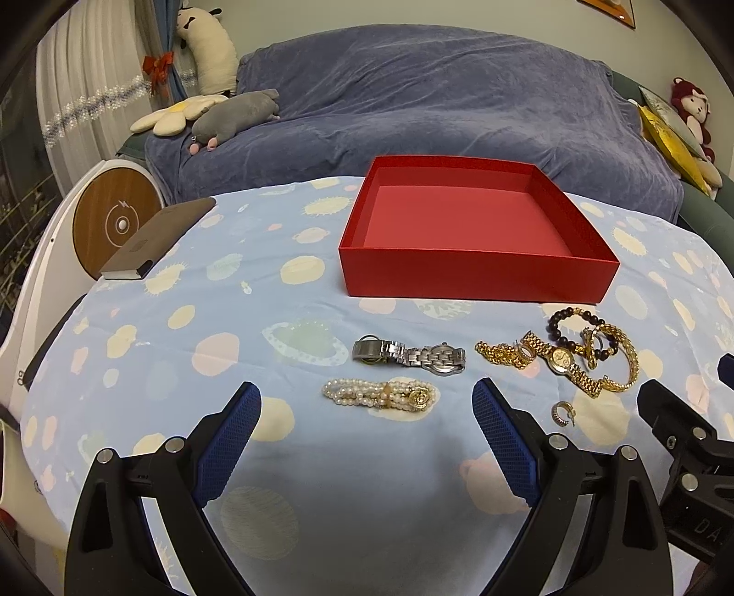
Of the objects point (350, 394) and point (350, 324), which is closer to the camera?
point (350, 394)

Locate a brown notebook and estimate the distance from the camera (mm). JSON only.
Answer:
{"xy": [158, 238], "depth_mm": 348}

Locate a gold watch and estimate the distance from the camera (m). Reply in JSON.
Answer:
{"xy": [566, 364], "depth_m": 0.165}

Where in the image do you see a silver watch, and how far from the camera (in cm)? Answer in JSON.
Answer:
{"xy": [410, 355], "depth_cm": 18.9}

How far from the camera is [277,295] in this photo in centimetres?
25.0

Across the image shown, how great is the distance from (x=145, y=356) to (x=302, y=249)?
0.203 meters

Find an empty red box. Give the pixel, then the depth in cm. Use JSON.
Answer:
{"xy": [472, 275], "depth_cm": 20.6}

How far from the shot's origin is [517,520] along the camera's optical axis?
0.107 m

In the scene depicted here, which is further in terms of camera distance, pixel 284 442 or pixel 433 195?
pixel 433 195

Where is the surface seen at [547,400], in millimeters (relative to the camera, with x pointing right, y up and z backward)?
(120, -61, -156)

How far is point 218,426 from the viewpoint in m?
0.078

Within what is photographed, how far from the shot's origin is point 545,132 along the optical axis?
2.321ft

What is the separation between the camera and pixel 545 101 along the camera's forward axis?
80.6 cm

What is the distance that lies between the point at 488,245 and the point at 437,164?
0.164 m

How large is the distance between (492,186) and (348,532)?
1.426 ft

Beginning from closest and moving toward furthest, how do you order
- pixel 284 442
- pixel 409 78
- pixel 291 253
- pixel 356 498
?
1. pixel 356 498
2. pixel 284 442
3. pixel 291 253
4. pixel 409 78

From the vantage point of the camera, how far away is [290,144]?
0.792 meters

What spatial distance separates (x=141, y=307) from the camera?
262 mm

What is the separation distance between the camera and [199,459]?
6.2 centimetres

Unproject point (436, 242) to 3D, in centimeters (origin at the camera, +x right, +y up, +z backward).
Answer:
(7.0, 6.9, -28.6)

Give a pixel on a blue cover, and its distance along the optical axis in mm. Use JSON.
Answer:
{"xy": [435, 105], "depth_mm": 893}

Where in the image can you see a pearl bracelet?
[378, 394]

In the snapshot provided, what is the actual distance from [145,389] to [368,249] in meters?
0.226
